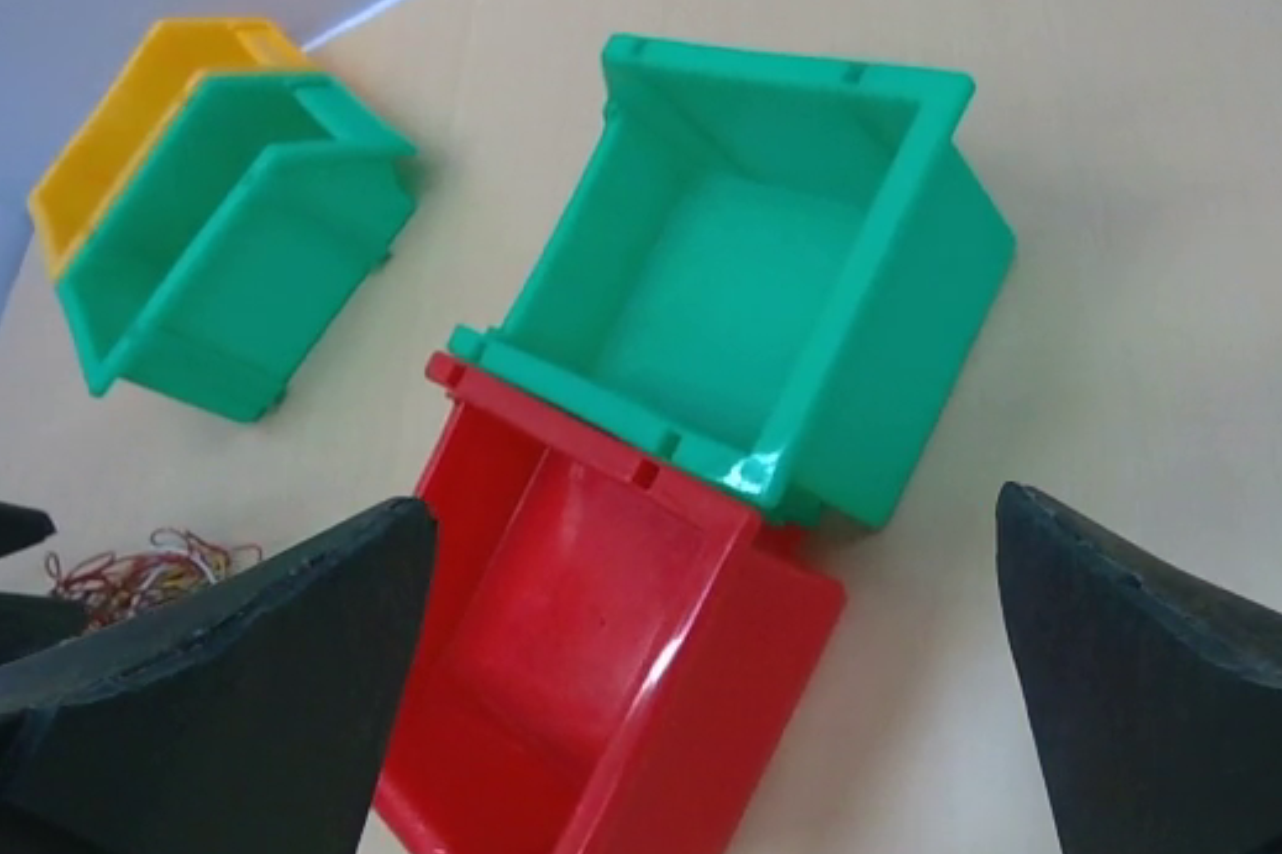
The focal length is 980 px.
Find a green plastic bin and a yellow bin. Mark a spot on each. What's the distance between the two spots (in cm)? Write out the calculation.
Green plastic bin: pixel (759, 290), depth ≈ 35.4 cm
Yellow bin: pixel (179, 50), depth ≈ 58.9 cm
Difference across the image ≈ 39.0 cm
Depth difference = 58.9 - 35.4 = 23.5 cm
Straight-line distance = sqrt(difference across the image^2 + depth difference^2) = sqrt(39.0^2 + 23.5^2) = 45.5 cm
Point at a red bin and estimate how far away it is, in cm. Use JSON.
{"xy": [623, 642], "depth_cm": 33.2}
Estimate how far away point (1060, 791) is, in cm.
12.1
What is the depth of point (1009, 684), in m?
0.264
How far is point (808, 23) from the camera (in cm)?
39.8
